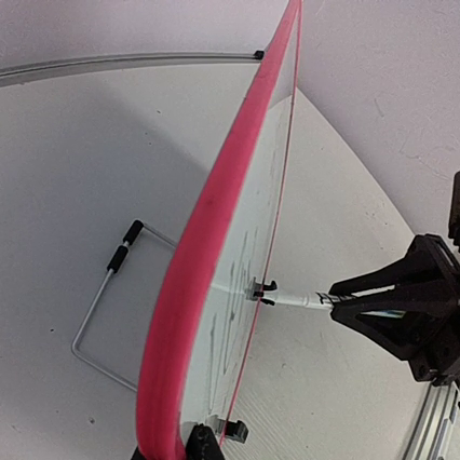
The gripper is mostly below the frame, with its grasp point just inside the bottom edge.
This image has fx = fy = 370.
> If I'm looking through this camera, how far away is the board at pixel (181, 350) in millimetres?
~50 mm.
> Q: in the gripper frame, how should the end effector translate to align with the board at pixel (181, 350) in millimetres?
Left 0 mm, up 53 mm.
